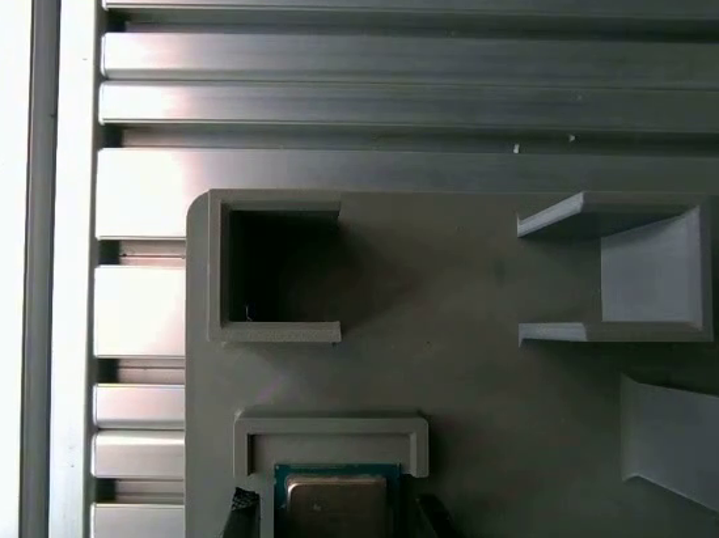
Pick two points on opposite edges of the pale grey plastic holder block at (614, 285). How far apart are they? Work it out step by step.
Actual size ≈ 3.7 cm
Endpoints: (614, 194), (615, 340)
Size in pixels = √((615 − 614)² + (340 − 194)²) = 146 px
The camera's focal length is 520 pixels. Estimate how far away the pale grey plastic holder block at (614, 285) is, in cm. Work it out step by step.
Depth = focal length × actual size ÷ size in pixels = 520 × 3.7 ÷ 146 = 13.2 cm
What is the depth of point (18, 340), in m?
0.172
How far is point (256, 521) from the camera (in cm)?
14.2
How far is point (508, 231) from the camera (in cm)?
16.8
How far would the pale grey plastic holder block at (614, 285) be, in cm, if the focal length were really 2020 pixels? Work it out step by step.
Depth = focal length × actual size ÷ size in pixels = 2020 × 3.7 ÷ 146 = 51.2 cm
